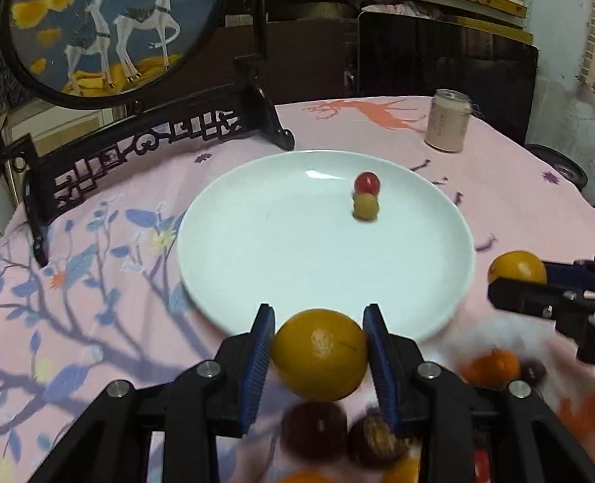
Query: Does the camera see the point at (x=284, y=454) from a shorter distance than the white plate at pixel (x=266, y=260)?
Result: Yes
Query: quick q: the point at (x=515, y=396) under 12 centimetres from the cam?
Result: Yes
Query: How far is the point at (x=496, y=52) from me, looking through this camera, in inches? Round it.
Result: 37 inches
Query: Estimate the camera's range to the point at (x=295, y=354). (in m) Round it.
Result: 0.10 metres
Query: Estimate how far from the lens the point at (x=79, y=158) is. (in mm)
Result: 316 millimetres
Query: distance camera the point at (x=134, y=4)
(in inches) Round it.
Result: 10 inches
